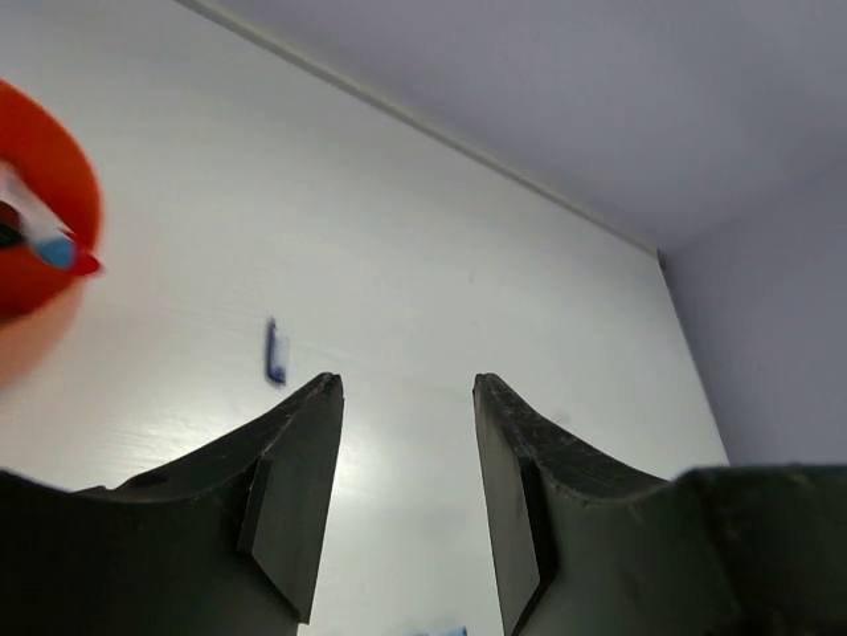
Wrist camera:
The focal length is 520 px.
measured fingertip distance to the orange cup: 183 mm
